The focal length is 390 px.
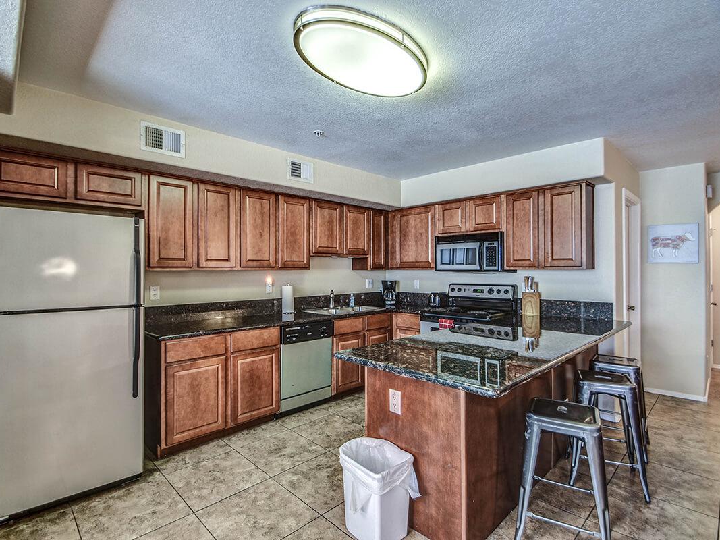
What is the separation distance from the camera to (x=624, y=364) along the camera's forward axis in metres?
2.88

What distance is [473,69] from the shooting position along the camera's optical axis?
2153mm

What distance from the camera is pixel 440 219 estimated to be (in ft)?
14.8

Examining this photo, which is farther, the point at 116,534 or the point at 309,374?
the point at 309,374

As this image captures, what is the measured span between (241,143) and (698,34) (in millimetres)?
2927

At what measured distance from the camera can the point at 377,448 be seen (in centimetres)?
208

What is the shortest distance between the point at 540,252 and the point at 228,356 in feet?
9.77

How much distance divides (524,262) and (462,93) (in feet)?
6.48

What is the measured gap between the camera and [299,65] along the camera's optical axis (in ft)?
6.70

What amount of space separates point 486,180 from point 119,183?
3357 millimetres

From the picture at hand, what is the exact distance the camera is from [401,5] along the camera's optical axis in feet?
5.29

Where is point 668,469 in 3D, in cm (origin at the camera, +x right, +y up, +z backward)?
(211, -137, -273)

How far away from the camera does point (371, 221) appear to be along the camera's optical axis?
4853 mm

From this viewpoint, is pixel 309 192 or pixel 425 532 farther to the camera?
pixel 309 192

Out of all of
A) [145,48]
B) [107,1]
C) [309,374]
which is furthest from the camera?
[309,374]

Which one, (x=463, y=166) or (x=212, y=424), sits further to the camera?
(x=463, y=166)

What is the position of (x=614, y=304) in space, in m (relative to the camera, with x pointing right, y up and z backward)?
(2.29, -0.31, -3.58)

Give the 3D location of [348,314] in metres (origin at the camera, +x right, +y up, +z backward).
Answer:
(-0.13, -0.48, -4.10)

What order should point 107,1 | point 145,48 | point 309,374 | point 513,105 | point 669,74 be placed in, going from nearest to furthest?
point 107,1 < point 145,48 < point 669,74 < point 513,105 < point 309,374

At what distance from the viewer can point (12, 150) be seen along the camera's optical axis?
2.33 meters

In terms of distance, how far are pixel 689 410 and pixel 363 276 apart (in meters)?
3.63

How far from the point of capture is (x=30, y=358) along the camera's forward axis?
208 centimetres

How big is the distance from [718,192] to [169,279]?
5862 millimetres
